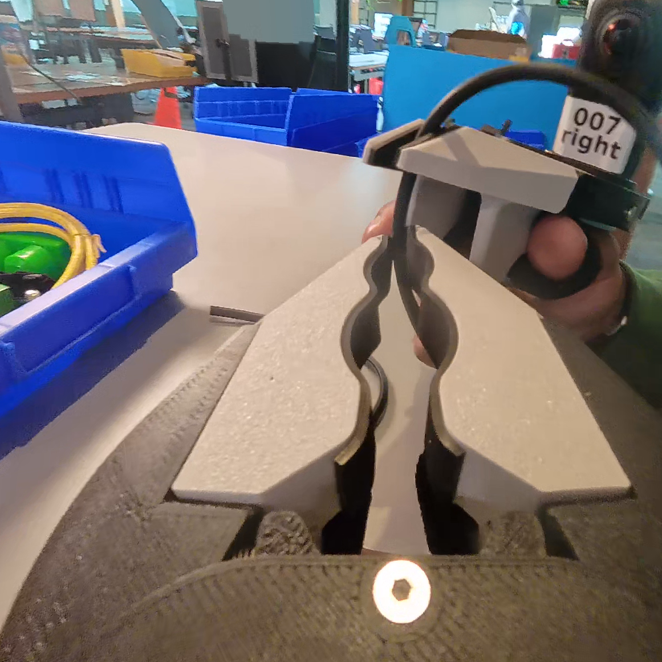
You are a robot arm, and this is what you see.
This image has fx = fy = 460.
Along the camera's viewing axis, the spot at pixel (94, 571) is 6.5 cm out.
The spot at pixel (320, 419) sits 7.8 cm from the camera.
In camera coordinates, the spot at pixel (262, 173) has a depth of 60.0 cm.
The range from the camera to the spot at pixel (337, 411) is 7.8 cm.
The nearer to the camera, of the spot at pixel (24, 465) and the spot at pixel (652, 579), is the spot at pixel (652, 579).
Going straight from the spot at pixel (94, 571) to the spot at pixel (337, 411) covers 3.6 cm.
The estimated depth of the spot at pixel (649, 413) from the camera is 7.0 cm.
